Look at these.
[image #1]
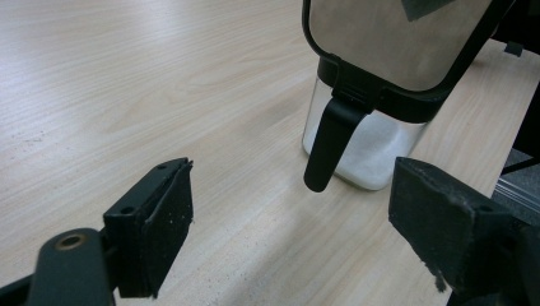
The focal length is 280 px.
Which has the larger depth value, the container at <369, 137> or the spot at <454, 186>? That's the container at <369, 137>.
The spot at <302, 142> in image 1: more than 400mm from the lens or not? No
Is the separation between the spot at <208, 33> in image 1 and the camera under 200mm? No
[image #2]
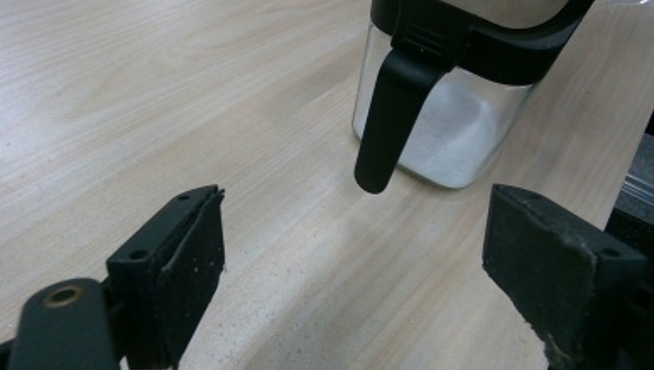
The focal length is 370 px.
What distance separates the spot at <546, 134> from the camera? Close to 219mm.
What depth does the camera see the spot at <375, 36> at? The spot at <375, 36> sits about 147mm away.
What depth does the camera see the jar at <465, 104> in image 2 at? I'd estimate 144mm.
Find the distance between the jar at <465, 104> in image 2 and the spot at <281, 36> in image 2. Roughly 161mm.
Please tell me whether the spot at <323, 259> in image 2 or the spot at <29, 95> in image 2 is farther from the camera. That's the spot at <29, 95> in image 2.
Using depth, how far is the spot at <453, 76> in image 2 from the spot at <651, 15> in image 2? Just about 348mm.
